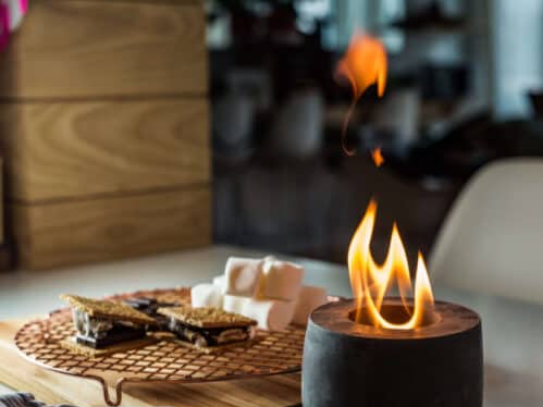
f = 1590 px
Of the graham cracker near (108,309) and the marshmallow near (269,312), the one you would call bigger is the graham cracker.
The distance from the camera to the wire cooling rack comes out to 121 cm.
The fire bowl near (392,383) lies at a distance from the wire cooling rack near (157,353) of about 27 cm.
